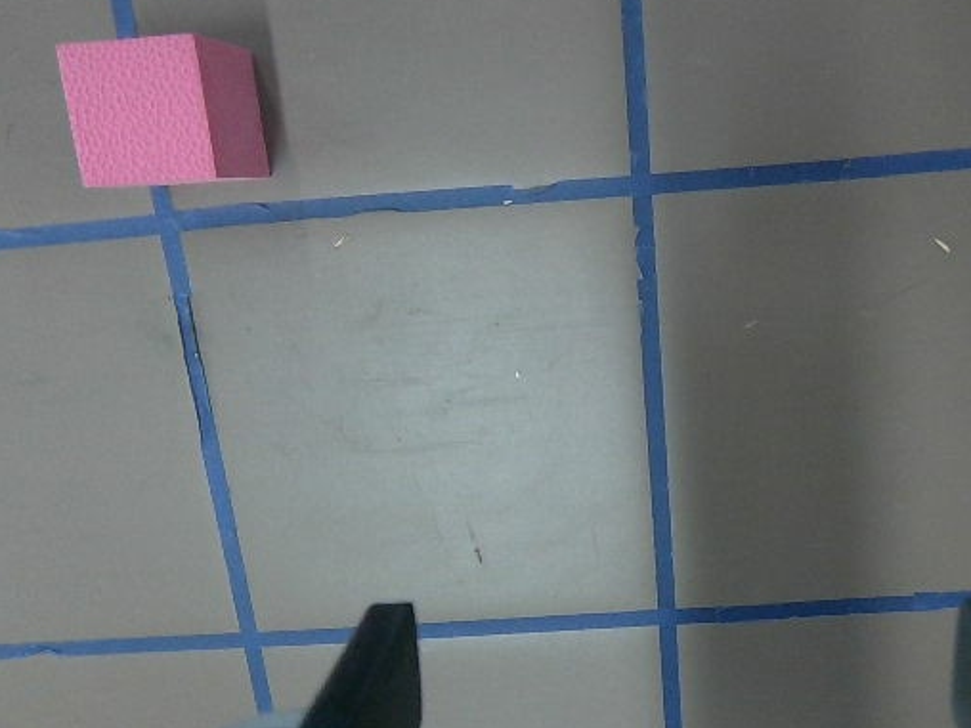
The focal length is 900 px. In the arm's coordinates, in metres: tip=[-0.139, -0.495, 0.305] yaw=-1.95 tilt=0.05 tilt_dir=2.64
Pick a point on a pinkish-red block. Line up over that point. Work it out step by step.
Pinkish-red block: at (161, 107)
Where the gripper would land: (661, 320)
Gap right in the picture ≈ -0.207 m
Gap up in the picture ≈ 0.105 m
Picture right, in the arm's axes = (cos(yaw), sin(yaw)) = (cos(-1.95), sin(-1.95)) = (-0.370, -0.929)
Picture up, in the arm's axes = (-sin(yaw), cos(yaw)) = (0.929, -0.370)
Move = gap right * picture right + gap up * picture up = -0.207 * (-0.370, -0.929) + 0.105 * (0.929, -0.370) = (0.174, 0.153) m
Goal = tip + move = (-0.139, -0.495) + (0.174, 0.153) = (0.035, -0.342) m
Distance to move = sqrt(0.174^2 + 0.153^2) = 0.232 m
Lined up to begin with (within 0.02 m)? 0.232 >= 0.02, so no
